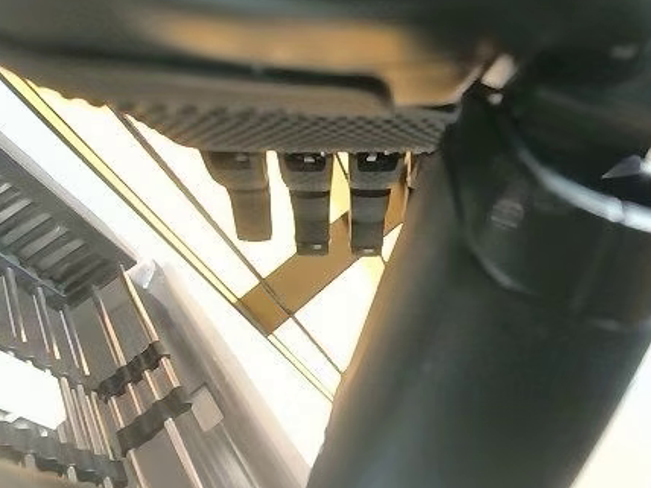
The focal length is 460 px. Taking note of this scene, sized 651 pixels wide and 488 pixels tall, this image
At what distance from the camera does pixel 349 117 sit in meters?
0.066

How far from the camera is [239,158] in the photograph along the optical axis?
0.113 meters

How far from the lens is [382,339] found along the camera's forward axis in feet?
0.208

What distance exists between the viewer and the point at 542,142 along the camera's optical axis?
51 mm

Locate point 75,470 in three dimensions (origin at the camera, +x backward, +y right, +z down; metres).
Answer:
(-0.326, -0.172, 0.157)

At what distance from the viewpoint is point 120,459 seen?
36.7 centimetres

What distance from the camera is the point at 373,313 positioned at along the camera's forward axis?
68 millimetres

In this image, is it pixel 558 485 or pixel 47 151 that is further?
pixel 47 151

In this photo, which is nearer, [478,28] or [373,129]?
[478,28]

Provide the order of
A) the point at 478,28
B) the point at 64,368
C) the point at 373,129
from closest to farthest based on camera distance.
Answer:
the point at 478,28 < the point at 373,129 < the point at 64,368

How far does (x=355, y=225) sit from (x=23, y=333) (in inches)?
14.70

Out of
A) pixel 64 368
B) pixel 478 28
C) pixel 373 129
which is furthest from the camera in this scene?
pixel 64 368

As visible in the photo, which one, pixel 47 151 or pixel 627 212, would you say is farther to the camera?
pixel 47 151

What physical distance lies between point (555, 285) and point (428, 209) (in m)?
0.018

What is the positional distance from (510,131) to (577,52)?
0.035 ft

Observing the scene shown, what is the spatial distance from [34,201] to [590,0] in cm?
54.1

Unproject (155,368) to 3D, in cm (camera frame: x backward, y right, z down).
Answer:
(-42.9, -15.3, 11.4)

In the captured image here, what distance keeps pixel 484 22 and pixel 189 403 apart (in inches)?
17.01

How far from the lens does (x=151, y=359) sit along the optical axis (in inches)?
17.19

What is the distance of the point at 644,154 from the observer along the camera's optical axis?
0.051 meters

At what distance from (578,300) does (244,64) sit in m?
0.045

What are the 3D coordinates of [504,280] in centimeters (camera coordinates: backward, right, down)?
(-5.1, 2.0, 0.4)

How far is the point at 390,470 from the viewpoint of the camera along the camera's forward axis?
63 millimetres
